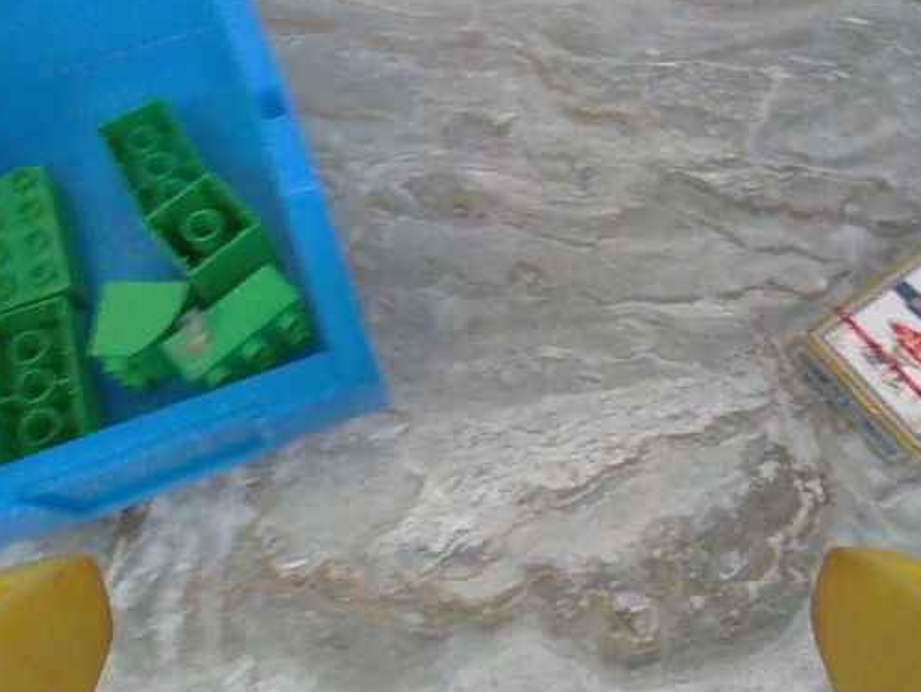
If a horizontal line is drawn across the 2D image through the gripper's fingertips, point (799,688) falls below it.
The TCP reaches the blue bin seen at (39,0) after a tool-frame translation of 182 mm left, 63 mm up and 272 mm forward.
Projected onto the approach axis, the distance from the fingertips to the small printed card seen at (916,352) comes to 166 mm.
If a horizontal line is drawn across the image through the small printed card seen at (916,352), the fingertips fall below it.
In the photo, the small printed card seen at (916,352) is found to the right of the gripper.
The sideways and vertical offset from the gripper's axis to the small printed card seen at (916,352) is 171 mm right and 55 mm down.
